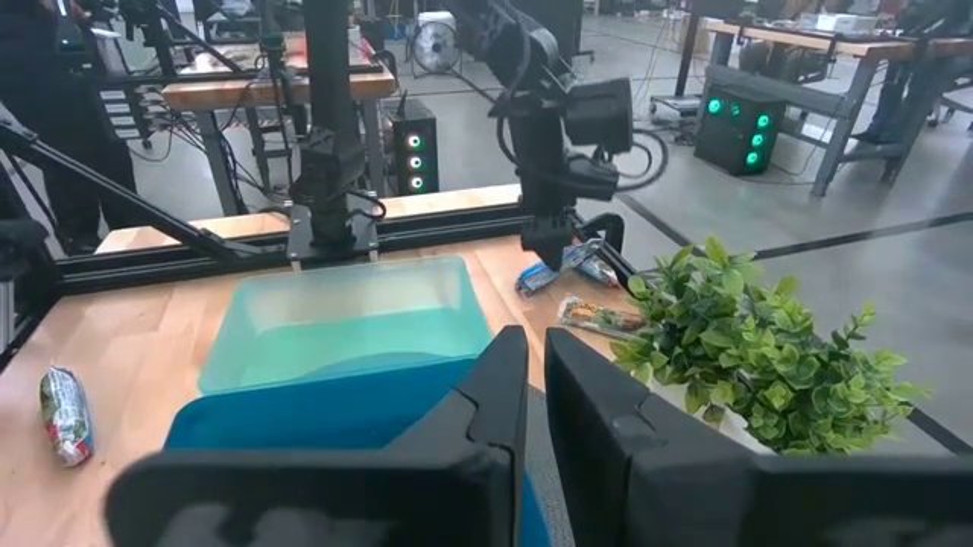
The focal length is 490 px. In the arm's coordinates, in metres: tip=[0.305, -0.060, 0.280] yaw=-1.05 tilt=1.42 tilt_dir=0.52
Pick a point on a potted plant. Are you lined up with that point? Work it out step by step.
Potted plant: at (727, 344)
Spot straight below the gripper: below the image
Gap right in the image ~ 0.176 m
Gap up in the image ~ 0.218 m
Image right, in the arm's axes = (cos(yaw), sin(yaw)) = (cos(-1.05), sin(-1.05)) = (0.498, -0.867)
Image up, in the arm's axes = (-sin(yaw), cos(yaw)) = (0.867, 0.498)
Move = gap right * image right + gap up * image up = 0.176 * (0.498, -0.867) + 0.218 * (0.867, 0.498) = (0.277, -0.044) m
Target = tip + move = (0.305, -0.060) + (0.277, -0.044) = (0.582, -0.104) m
Distance to move = sqrt(0.277**2 + (-0.044)**2) = 0.280 m
Lined up (within 0.02 m)? 0.280 >= 0.02, so no
